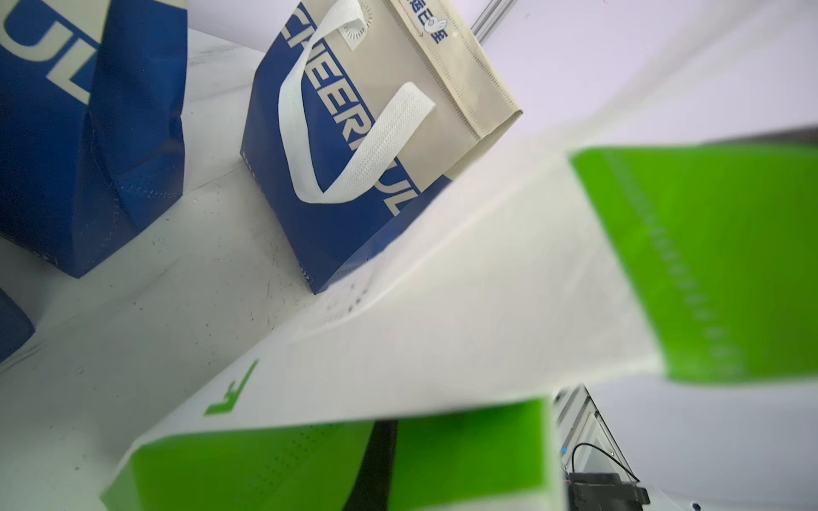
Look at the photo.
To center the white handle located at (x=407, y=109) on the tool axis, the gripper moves 0.4 centimeters to the right and 8.1 centimeters up.
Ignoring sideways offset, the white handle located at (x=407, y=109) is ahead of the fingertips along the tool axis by 16.1 centimeters.
